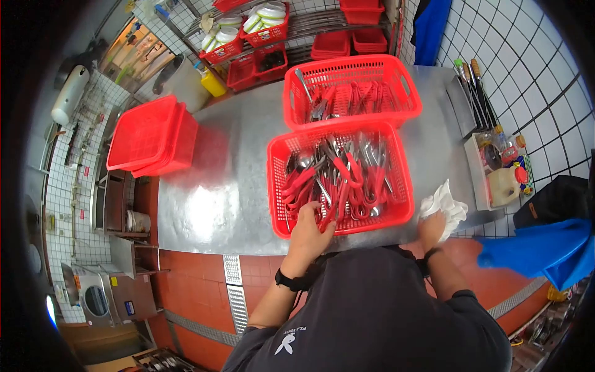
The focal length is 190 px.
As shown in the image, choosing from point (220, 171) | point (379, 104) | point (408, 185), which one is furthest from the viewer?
point (220, 171)

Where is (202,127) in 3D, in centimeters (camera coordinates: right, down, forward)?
(-60.0, -34.7, 85.5)

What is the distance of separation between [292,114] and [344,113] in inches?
9.20

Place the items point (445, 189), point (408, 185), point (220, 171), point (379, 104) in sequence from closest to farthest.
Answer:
1. point (408, 185)
2. point (445, 189)
3. point (379, 104)
4. point (220, 171)

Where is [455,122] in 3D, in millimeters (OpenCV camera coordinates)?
(637, -312, 640)

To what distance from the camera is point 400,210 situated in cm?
55.4

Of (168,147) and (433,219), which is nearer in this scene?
(433,219)

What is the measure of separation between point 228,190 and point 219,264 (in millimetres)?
1235

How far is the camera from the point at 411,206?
0.51m

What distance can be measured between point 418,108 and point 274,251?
2.417ft

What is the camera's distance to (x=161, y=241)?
82.2 cm

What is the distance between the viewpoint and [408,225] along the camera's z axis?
0.60 metres

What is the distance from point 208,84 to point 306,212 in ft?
7.00

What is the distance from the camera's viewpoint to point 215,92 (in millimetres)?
1870

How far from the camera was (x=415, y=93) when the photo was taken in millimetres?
530

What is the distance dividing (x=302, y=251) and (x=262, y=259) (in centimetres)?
123.6

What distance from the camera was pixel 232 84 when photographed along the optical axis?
1.82 metres

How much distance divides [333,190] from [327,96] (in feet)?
1.30

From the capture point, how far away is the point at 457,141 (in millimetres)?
636

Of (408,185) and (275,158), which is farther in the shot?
(275,158)

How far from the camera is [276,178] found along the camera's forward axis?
0.62 m

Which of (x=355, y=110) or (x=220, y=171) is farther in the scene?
(x=220, y=171)

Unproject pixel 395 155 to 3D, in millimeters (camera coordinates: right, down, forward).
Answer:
(259, -117, 564)
